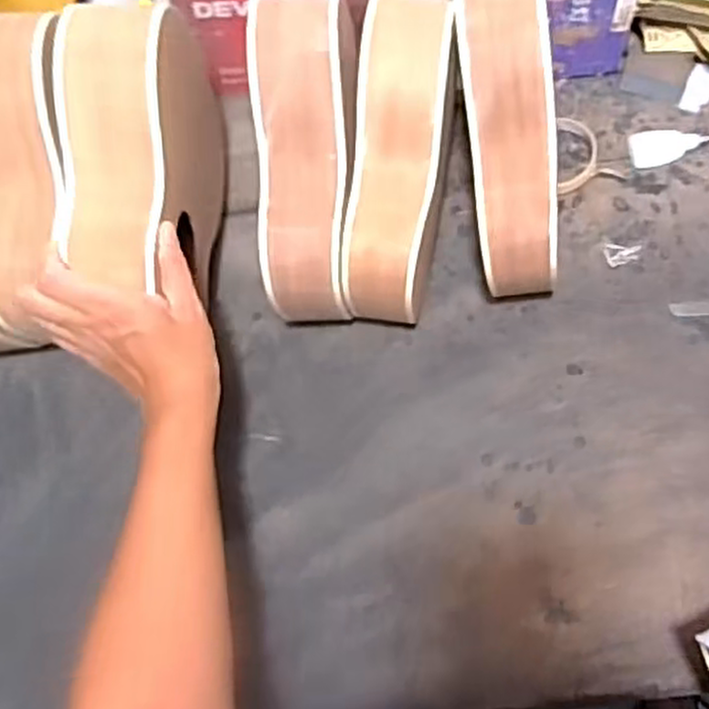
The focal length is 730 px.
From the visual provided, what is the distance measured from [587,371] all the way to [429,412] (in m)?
0.16

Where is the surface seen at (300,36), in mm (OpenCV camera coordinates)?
(-38, -246, 599)

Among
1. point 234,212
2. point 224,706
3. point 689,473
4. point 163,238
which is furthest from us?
point 234,212

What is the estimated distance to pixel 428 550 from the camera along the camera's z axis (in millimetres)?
651

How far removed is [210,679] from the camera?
43.4cm

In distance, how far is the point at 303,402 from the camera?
720mm

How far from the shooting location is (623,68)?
77.7 centimetres

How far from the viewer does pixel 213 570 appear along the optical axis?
0.49m

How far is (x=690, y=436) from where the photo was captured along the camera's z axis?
657 mm

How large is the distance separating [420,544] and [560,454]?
6.20 inches

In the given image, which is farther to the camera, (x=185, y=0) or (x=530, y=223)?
(x=185, y=0)

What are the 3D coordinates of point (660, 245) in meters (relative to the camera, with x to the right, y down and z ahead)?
(0.314, -0.112, 0.721)

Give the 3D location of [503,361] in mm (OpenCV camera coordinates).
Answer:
(149, 8, 708)

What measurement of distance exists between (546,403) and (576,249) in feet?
0.54

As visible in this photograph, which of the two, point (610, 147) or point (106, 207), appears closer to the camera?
point (106, 207)

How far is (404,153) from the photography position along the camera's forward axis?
0.60 metres

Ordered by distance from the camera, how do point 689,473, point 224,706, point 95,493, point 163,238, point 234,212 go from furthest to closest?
point 234,212 → point 95,493 → point 689,473 → point 163,238 → point 224,706

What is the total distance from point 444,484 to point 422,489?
0.82 inches

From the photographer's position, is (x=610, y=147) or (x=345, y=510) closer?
(x=345, y=510)

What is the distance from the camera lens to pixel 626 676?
592 millimetres

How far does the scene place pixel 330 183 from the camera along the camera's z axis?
620mm

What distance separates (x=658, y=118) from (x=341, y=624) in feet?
2.01

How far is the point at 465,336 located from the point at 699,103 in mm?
370
